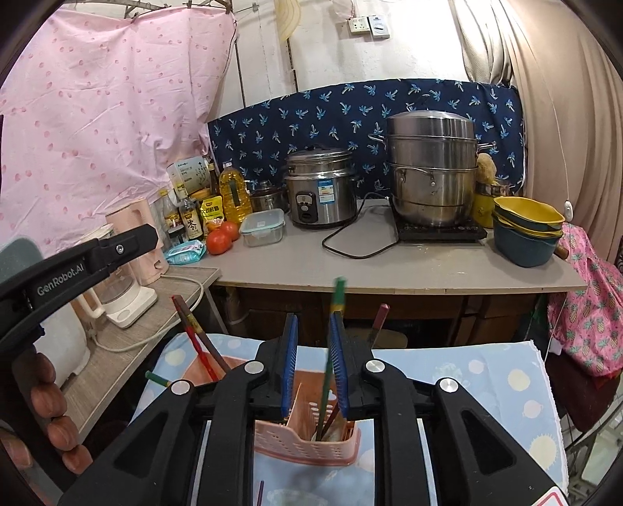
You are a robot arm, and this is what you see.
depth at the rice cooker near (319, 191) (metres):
0.737
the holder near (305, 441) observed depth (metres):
0.183
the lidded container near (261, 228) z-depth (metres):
0.736
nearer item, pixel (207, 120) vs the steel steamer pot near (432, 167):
steel steamer pot near (432, 167)
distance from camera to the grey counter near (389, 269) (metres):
0.558
